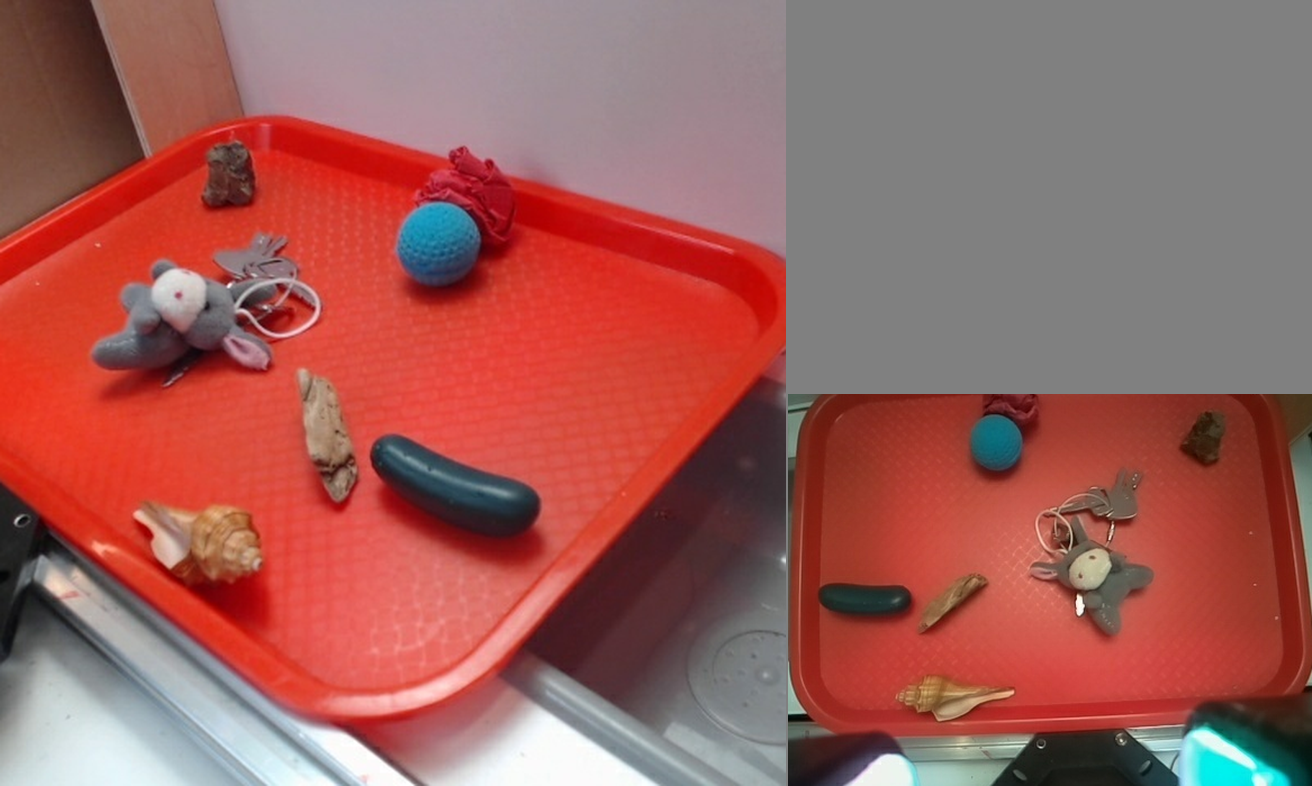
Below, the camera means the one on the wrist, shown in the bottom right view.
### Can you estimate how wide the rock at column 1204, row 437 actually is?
Around 2.9 centimeters

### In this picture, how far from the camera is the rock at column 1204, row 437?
Around 29.0 centimeters

